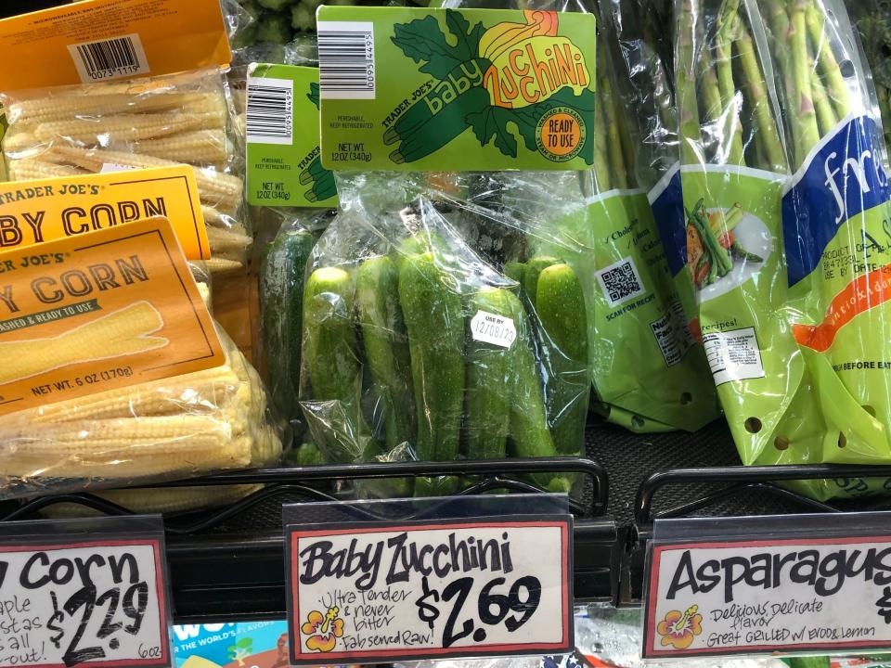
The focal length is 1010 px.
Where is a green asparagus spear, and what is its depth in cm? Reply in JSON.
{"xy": [760, 98], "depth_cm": 53.4}
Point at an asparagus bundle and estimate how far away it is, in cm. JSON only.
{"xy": [624, 259], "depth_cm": 57.6}
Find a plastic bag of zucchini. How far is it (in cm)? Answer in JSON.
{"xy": [439, 331], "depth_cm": 47.4}
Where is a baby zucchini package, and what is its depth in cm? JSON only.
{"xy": [284, 211], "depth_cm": 55.9}
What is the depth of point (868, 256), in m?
0.481
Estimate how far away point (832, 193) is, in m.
0.493
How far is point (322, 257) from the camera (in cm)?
50.1
